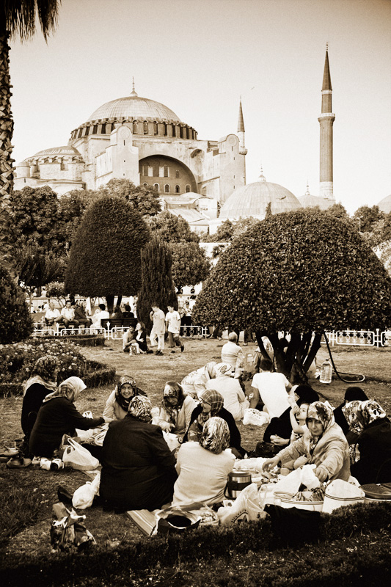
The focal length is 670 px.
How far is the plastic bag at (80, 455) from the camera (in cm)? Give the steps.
Edge pixels: (63, 455), (99, 464)
Actual size ~ 30.6 cm
Apparent size = sqrt((99 - 63)**2 + (464 - 455)**2) = 37 px
Depth = focal length * actual size / apparent size = 670 * 30.6 / 37 = 554.1 cm
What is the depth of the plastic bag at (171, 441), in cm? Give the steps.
Edge pixels: (163, 430), (173, 451)
Actual size ~ 19.7 cm
Apparent size = sqrt((173 - 163)**2 + (451 - 430)**2) = 23 px
Depth = focal length * actual size / apparent size = 670 * 19.7 / 23 = 573.9 cm
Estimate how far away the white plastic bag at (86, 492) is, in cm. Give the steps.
Edge pixels: (72, 504), (100, 479)
Actual size ~ 25.4 cm
Apparent size = sqrt((100 - 72)**2 + (504 - 479)**2) = 38 px
Depth = focal length * actual size / apparent size = 670 * 25.4 / 38 = 447.8 cm
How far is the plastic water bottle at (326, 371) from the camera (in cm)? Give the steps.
Edge pixels: (326, 359), (325, 383)
Actual size ~ 35.8 cm
Apparent size = sqrt((326 - 325)**2 + (383 - 359)**2) = 24 px
Depth = focal length * actual size / apparent size = 670 * 35.8 / 24 = 999.4 cm
